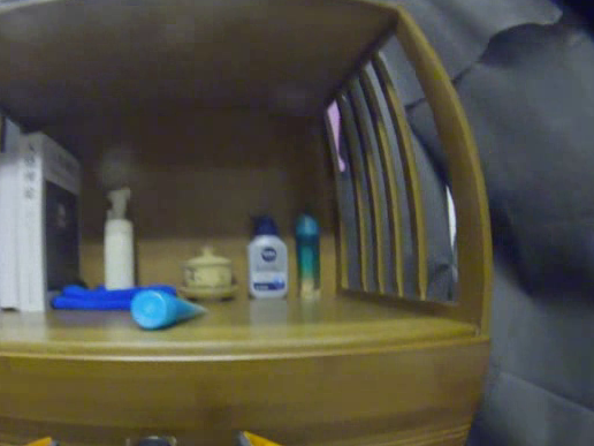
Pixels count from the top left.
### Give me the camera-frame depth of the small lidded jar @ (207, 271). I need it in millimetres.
About 498 mm from the camera.

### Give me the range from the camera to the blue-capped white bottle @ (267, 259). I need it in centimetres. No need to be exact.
I'd estimate 55 cm.

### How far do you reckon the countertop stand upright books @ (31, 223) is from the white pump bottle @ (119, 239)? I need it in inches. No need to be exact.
Approximately 6 in.

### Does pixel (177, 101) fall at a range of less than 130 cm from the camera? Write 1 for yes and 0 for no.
1

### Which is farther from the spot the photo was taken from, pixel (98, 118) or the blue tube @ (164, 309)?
Looks like pixel (98, 118).

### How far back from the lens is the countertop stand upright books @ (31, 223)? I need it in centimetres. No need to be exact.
37 cm, roughly.

